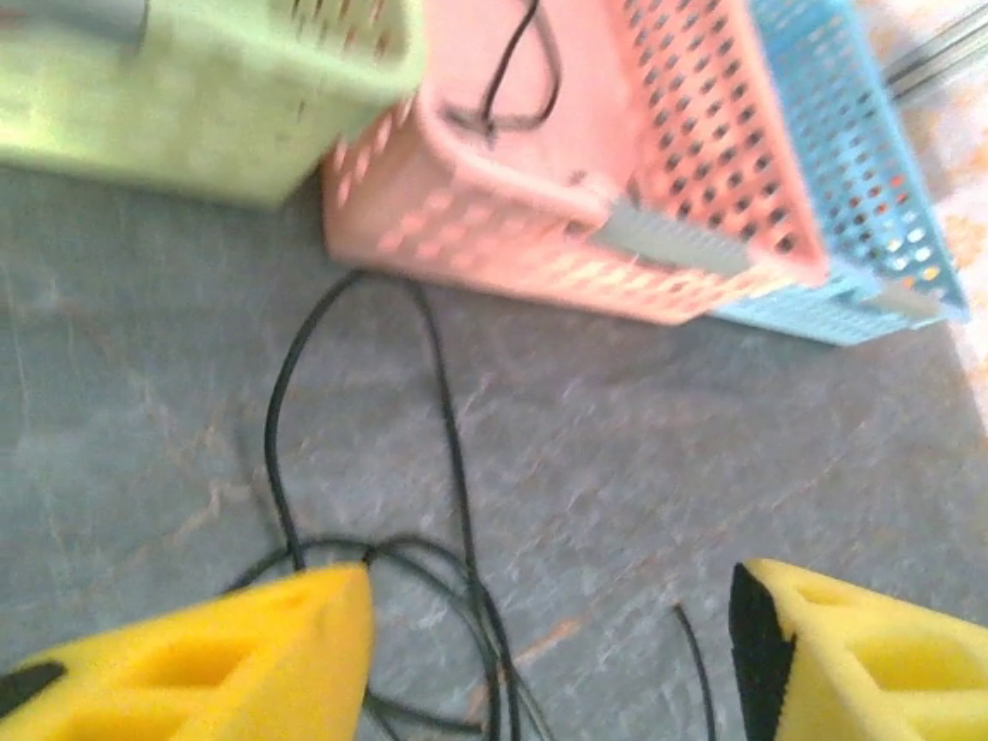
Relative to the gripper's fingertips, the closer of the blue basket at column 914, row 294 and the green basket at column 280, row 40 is the green basket.
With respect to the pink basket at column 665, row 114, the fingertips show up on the left side of the frame.
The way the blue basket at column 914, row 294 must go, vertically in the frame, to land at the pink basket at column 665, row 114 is up.
